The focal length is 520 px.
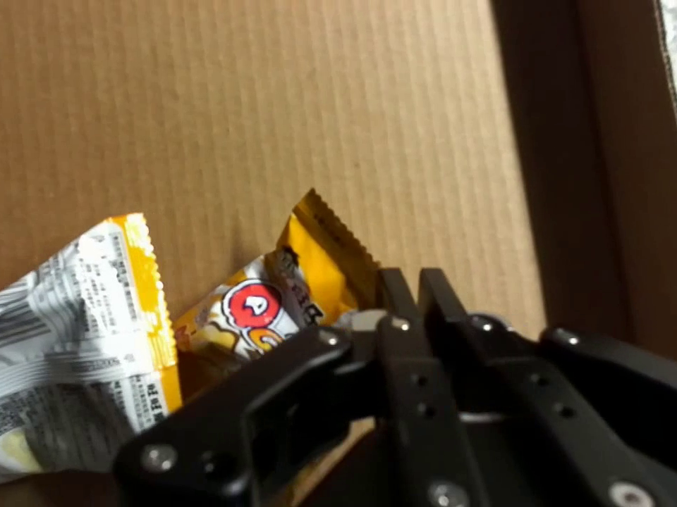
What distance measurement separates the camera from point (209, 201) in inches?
8.37

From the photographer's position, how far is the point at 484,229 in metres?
0.22

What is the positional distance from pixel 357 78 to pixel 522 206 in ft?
0.29

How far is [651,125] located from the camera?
189mm

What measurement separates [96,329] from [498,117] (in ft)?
0.58

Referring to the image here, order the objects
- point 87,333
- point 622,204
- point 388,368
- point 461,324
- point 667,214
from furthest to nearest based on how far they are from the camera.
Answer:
1. point 622,204
2. point 667,214
3. point 87,333
4. point 461,324
5. point 388,368

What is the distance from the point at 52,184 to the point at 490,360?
18.8 centimetres

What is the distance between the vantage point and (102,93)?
215mm

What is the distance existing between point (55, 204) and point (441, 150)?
162mm

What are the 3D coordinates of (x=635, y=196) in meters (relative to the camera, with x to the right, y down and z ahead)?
(0.114, -0.022, 0.203)

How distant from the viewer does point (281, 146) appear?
216 millimetres

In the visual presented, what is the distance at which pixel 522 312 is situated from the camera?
21.4cm

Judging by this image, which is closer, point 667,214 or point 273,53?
point 667,214

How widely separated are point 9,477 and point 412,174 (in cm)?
19.3

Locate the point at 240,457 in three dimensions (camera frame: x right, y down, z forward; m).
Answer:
(-0.016, 0.034, 0.086)

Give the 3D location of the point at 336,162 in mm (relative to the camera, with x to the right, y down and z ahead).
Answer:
(-1, -38, 216)

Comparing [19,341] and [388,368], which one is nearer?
[388,368]

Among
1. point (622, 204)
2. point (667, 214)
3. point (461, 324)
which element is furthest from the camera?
point (622, 204)

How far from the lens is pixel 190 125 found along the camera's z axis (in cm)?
21.5

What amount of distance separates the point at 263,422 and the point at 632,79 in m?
0.18

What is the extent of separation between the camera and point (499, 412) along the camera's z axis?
10.5cm

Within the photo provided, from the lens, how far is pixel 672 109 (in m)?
0.18
